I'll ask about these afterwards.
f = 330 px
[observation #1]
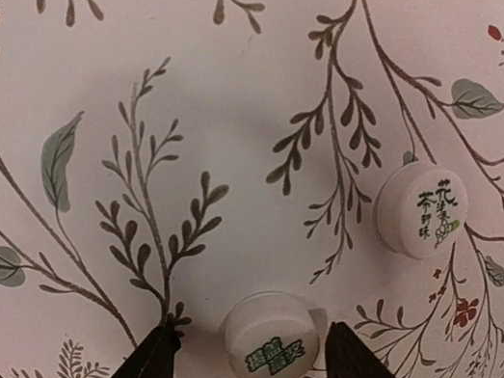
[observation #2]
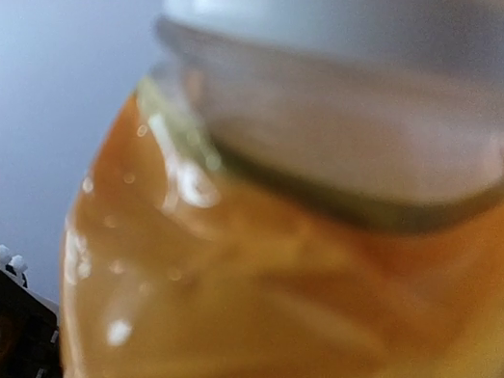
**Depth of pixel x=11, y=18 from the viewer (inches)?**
12.0

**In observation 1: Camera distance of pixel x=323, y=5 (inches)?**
3.2

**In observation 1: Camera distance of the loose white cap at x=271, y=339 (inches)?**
3.5

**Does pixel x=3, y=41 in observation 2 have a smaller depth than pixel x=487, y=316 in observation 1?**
Nope.

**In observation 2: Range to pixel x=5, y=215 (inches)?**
15.3

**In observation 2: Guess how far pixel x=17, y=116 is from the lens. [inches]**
13.8

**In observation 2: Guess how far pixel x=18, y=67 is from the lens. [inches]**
13.0

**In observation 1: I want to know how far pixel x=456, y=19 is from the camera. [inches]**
3.4

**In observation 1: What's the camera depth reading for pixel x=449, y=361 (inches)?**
4.8

